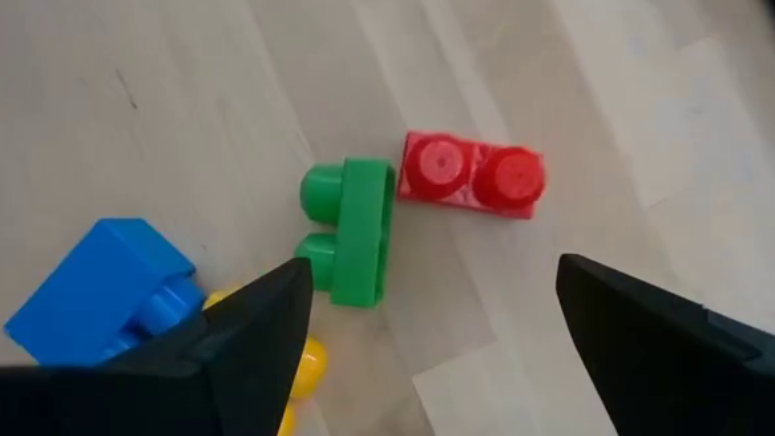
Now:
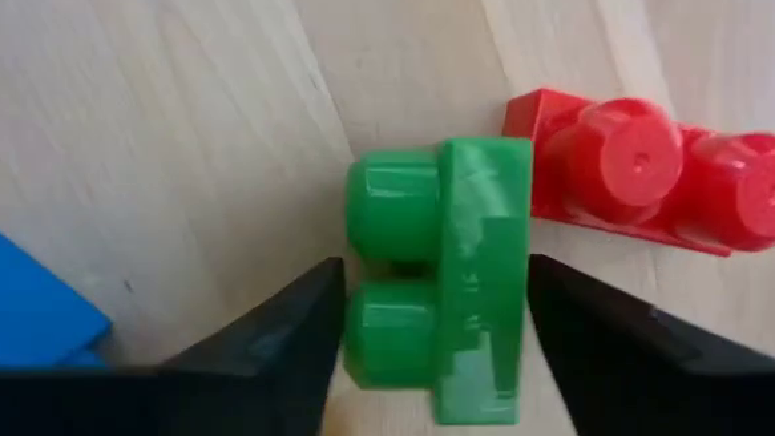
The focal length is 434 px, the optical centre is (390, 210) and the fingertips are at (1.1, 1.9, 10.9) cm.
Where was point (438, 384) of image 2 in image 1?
[331, 288]
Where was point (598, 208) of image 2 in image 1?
[421, 187]
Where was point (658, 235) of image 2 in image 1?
[479, 206]
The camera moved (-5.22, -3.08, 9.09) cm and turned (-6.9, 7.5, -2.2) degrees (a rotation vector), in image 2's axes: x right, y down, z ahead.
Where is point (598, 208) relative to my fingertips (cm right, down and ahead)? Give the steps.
Same point in image 1: (421, 187)
Lens distortion: small
Corrected for the turn = (421, 187) rotated by (6.9, -7.5, 2.2) degrees = (366, 134)
Shift in x = 366 − 598 = -232 px
Pixels from centre = 366 − 390 = -24 px
Depth = (focal length × move right − pixels from centre × move ahead) ÷ shift = (434 × (-5.22) − (-24) × 9.09) ÷ (-232) = (-2265.48 − (-218.16)) ÷ (-232) = -2047.32 ÷ (-232) = 8.8 cm
Right of the camera = (x − centre x) × depth ÷ focal length = (598 − 390) × 8.8 ÷ 434 = 4.2 cm
Down from the camera = (y − centre y) × depth ÷ focal length = (208 − 210) × 8.8 ÷ 434 = 0.0 cm
From the fingertips = (right, down, depth) − fingertips = (4.2, 0.0, 8.8) − (1.1, 1.9, 10.9) = (3.1, -1.9, -2.1) cm
Between the fingers? no
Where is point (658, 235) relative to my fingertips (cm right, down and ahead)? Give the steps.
Same point in image 1: (479, 206)
Lens distortion: small
Corrected for the turn = (479, 206) rotated by (6.9, -7.5, 2.2) degrees = (423, 156)
Shift in x = 423 − 658 = -235 px
Pixels from centre = 423 − 390 = 33 px
Depth = (focal length × move right − pixels from centre × move ahead) ÷ shift = (434 × (-5.22) − 33 × 9.09) ÷ (-235) = (-2265.48 − 299.97) ÷ (-235) = -2565.45 ÷ (-235) = 10.9 cm
Right of the camera = (x − centre x) × depth ÷ focal length = (658 − 390) × 10.9 ÷ 434 = 6.7 cm
Down from the camera = (y − centre y) × depth ÷ focal length = (235 − 210) × 10.9 ÷ 434 = 0.6 cm
From the fingertips = (right, down, depth) − fingertips = (6.7, 0.6, 10.9) − (1.1, 1.9, 10.9) = (5.6, -1.3, 0.0) cm
Between the fingers? no
